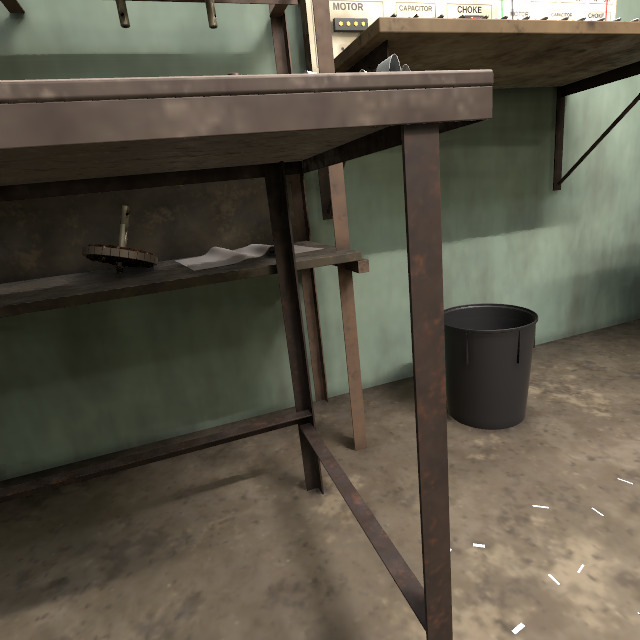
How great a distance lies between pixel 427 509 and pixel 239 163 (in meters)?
0.568

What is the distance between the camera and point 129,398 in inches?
45.17

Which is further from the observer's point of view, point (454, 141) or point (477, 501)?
point (454, 141)

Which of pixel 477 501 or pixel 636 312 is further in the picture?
pixel 636 312

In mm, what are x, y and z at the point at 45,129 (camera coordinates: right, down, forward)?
(-152, -105, 238)

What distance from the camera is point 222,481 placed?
0.991 metres

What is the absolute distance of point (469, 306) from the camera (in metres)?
1.209

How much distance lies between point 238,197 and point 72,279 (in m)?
0.434

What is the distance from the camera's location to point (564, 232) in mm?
1502

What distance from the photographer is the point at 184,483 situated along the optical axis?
3.278 feet

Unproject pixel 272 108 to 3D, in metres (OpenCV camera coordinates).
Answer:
(-0.030, -0.135, 0.274)

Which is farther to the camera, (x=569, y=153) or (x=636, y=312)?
(x=636, y=312)

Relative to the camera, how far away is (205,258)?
39.45 inches

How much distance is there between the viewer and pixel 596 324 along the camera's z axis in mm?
1656

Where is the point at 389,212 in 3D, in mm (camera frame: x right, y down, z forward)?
(205, -317, 1269)

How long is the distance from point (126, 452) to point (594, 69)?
1640 millimetres

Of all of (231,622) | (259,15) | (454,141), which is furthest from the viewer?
(454,141)

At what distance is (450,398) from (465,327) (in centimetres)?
21.4

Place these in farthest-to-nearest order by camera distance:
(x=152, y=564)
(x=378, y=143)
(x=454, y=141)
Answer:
1. (x=454, y=141)
2. (x=152, y=564)
3. (x=378, y=143)

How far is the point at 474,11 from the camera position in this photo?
1.164 meters

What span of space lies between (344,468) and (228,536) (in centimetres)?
29.4

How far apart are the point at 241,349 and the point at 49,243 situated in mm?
529

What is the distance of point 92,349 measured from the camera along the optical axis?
109.0 cm
